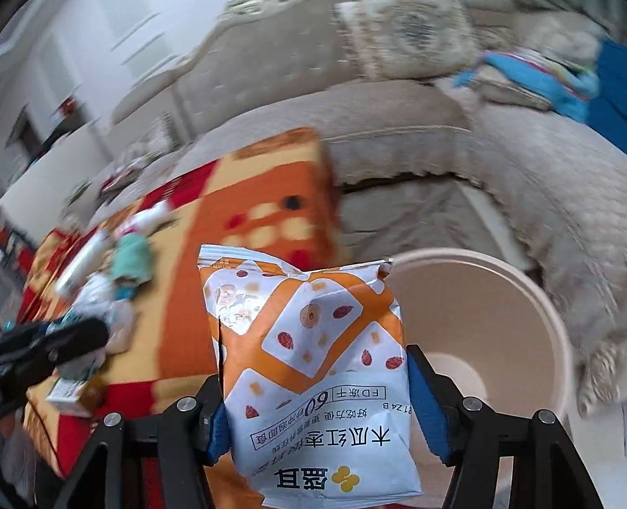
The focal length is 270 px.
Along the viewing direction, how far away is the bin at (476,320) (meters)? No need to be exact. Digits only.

0.32

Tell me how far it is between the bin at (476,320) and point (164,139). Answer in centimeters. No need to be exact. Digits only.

192

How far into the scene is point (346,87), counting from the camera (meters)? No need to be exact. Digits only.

1.16

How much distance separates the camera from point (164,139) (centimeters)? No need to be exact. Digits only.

152

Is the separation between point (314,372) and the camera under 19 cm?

yes

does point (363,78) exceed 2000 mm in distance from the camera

no

